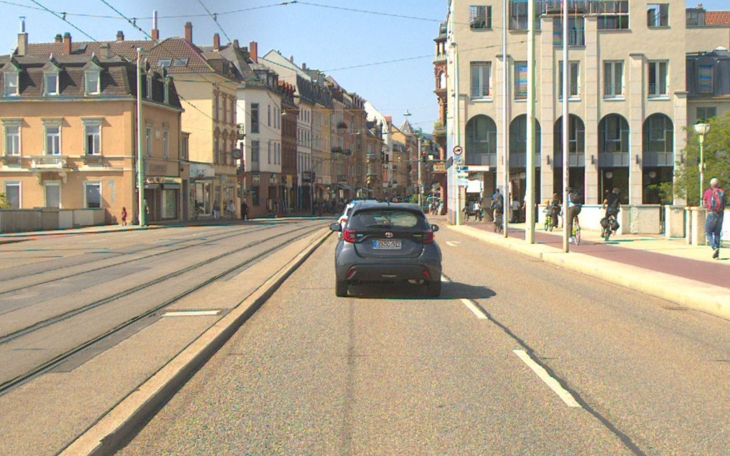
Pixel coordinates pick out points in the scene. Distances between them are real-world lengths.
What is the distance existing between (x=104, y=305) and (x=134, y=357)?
5657 millimetres

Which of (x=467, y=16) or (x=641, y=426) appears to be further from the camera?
(x=467, y=16)

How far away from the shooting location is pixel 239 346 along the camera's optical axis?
10905mm

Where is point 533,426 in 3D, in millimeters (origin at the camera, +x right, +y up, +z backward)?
(1168, -1305, -7161)

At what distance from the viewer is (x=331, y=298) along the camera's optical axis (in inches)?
649

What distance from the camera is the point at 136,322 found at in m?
12.9

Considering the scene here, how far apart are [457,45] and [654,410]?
60.5m

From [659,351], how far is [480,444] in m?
4.72

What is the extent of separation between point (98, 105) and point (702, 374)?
6436cm

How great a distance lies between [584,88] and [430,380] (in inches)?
2360

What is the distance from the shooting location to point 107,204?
6967 cm

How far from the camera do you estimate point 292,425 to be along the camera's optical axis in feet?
23.7

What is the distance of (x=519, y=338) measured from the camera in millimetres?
11562

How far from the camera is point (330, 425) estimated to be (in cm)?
714

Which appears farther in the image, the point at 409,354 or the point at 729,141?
the point at 729,141

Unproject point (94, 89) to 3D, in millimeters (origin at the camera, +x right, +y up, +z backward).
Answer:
(-19534, 9560, -74853)

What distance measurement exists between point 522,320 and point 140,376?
6210mm

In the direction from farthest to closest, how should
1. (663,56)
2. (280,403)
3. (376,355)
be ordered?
1. (663,56)
2. (376,355)
3. (280,403)

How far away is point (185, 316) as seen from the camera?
43.3 feet

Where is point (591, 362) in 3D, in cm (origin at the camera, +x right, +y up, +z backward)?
(220, -125, -1003)

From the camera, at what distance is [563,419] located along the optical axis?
24.1 feet

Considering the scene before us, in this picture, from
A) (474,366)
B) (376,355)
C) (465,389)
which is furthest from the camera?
(376,355)

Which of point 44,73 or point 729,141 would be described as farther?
point 44,73
